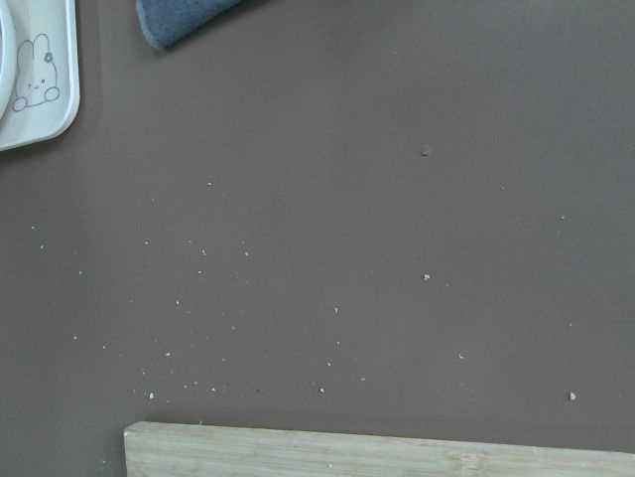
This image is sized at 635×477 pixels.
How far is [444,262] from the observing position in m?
0.278

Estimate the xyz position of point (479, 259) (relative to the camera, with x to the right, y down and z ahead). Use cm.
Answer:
(9.5, 1.3, 27.1)

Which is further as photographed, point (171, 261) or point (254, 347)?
point (171, 261)

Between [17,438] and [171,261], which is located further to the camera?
[17,438]

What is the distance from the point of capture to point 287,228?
31.7 centimetres

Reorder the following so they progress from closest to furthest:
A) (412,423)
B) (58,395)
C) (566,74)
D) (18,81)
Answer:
(566,74) → (412,423) → (58,395) → (18,81)

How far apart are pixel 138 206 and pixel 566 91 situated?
0.309m

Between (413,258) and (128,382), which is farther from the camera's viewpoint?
(128,382)

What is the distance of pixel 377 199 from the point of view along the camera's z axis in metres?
0.294

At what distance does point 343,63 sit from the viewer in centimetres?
30.5

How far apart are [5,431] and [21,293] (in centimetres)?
12.8

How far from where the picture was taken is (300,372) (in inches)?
12.24

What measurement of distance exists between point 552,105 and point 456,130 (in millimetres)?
53

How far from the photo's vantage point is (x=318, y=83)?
1.021 feet

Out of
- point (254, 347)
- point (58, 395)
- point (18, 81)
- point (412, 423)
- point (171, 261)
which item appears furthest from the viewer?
point (18, 81)

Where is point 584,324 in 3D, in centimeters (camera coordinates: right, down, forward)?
(14.5, 4.8, 25.0)

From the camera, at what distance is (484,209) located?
0.271 metres

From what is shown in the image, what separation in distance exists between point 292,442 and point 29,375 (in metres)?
0.266

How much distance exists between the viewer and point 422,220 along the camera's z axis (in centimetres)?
28.4

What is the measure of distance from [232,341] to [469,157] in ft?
0.669

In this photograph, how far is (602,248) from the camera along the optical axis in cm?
24.8

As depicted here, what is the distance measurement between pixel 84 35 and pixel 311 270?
28.9 cm

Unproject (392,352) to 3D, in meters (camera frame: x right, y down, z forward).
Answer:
(0.046, 0.072, 0.288)
